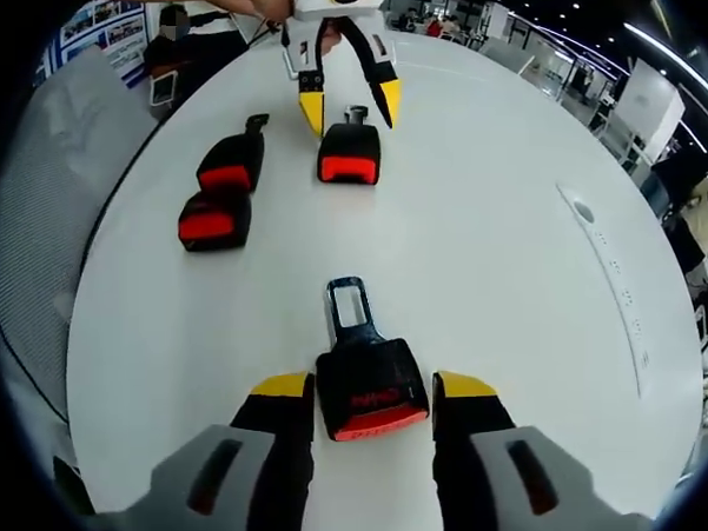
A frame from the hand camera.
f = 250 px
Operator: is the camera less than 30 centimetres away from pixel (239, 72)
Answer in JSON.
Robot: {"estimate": false}
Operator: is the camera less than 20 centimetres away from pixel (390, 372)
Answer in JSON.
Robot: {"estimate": true}
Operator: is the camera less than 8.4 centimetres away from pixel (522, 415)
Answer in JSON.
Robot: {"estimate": false}
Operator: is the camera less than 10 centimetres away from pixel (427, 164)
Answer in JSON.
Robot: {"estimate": false}
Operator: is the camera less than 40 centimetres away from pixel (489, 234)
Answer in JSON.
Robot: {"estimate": true}
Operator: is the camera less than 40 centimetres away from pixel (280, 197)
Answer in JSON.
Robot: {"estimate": true}
